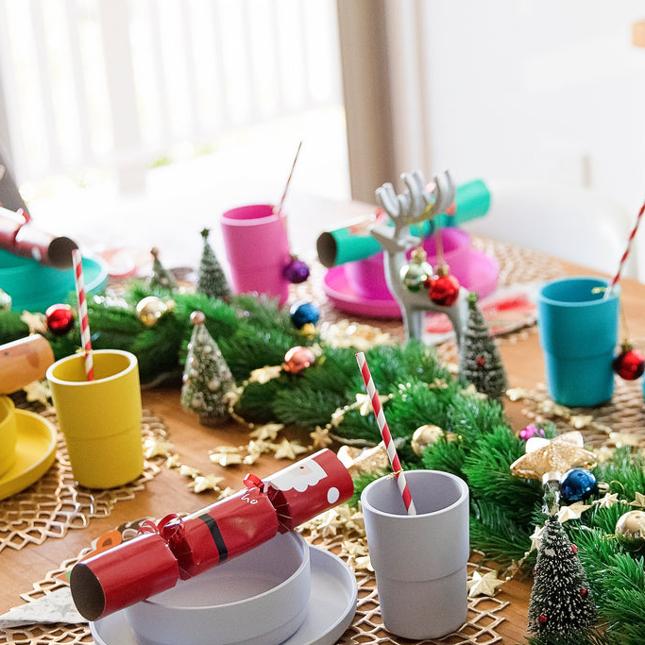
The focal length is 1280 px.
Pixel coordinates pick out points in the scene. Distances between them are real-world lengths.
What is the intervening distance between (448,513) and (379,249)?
655 mm

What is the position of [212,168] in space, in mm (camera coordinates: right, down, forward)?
(-432, -607, 5051)

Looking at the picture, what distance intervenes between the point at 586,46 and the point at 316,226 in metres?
1.53

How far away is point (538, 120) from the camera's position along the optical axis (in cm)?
324

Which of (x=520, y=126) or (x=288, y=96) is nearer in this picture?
(x=520, y=126)

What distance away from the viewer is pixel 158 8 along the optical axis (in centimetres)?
466

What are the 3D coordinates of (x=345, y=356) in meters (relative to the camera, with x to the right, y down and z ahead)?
(0.02, 0.03, 1.25)

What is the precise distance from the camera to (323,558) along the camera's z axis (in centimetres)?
95

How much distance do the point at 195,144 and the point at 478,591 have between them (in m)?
4.44

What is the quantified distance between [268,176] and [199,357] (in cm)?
343

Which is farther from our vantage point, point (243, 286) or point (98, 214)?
point (98, 214)

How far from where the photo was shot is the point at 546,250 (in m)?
1.88

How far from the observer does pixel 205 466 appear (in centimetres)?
116

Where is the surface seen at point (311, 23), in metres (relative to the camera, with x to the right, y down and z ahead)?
(-0.04, -1.17, 5.01)

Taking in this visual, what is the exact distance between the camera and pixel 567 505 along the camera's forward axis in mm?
945

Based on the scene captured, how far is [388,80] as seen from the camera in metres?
3.60

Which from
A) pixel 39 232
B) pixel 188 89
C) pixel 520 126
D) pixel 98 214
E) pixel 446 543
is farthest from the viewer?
pixel 188 89

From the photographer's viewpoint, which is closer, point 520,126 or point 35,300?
point 35,300

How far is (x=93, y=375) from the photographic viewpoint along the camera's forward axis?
1130 millimetres

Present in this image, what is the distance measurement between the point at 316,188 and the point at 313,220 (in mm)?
2902

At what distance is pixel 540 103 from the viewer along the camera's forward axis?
3.22m

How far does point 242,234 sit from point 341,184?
330 centimetres

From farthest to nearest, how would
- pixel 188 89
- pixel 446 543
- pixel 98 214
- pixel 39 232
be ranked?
pixel 188 89, pixel 98 214, pixel 39 232, pixel 446 543
